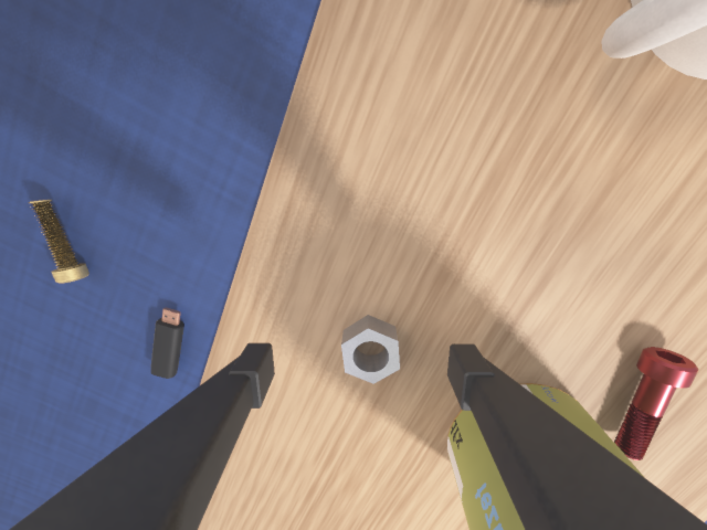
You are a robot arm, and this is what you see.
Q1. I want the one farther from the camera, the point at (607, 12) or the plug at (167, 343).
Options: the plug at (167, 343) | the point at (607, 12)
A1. the plug at (167, 343)

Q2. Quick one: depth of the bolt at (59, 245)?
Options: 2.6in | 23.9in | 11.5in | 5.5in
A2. 5.5in

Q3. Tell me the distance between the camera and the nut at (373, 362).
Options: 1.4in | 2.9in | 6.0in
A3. 6.0in

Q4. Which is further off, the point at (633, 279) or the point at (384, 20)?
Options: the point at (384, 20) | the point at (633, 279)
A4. the point at (633, 279)

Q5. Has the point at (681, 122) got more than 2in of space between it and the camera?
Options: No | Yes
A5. Yes

